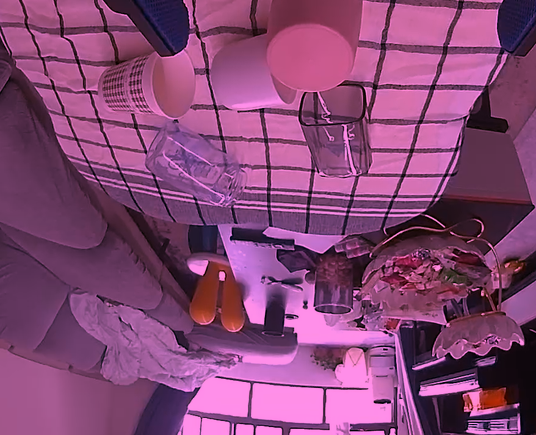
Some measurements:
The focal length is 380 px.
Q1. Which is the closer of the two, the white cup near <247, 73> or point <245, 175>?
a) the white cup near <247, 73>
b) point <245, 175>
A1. a

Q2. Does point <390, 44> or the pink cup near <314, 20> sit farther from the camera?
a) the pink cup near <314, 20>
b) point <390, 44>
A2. b

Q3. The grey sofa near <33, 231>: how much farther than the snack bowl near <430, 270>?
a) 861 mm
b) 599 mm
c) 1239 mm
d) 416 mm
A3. d

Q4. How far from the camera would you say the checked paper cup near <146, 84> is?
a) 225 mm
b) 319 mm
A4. b

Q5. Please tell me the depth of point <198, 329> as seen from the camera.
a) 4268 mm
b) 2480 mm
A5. b

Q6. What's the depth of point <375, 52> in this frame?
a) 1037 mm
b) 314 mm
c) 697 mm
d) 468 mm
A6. b

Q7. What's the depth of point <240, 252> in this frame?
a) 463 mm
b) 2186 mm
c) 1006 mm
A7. c

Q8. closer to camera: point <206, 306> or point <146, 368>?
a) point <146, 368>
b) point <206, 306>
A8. b

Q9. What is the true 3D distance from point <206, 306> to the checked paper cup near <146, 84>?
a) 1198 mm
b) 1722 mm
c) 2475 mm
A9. a

